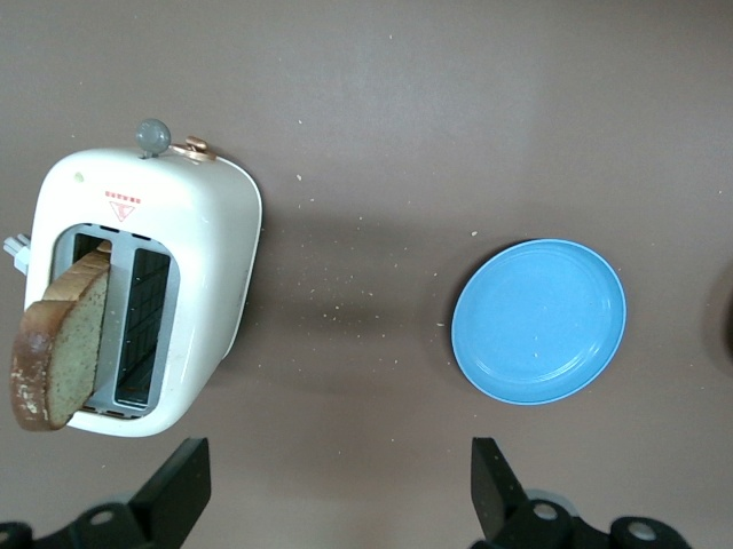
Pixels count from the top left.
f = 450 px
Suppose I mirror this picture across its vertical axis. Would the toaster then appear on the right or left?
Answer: Right.
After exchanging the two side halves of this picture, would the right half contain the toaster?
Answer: Yes.
